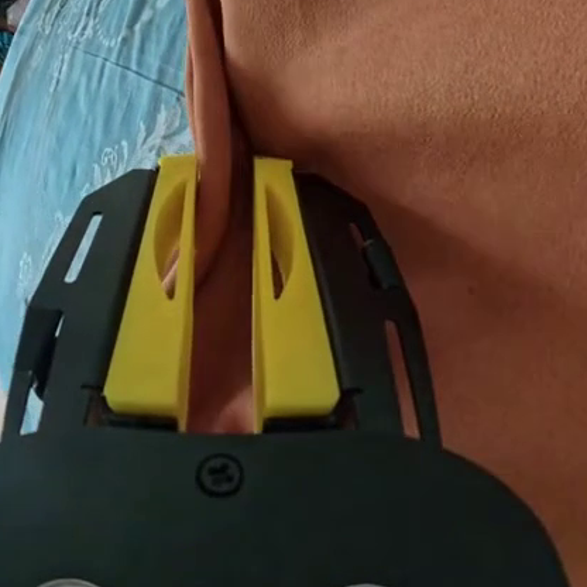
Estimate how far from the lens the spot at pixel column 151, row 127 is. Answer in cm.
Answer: 24.1
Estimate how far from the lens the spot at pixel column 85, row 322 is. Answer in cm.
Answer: 7.0
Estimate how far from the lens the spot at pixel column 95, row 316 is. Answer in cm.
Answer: 7.1
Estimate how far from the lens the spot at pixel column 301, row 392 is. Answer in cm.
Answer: 7.1
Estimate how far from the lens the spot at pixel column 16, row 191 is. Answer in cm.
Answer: 36.0
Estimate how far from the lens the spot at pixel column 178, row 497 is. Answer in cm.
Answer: 5.1
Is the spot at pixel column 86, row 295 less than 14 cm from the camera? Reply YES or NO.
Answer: YES
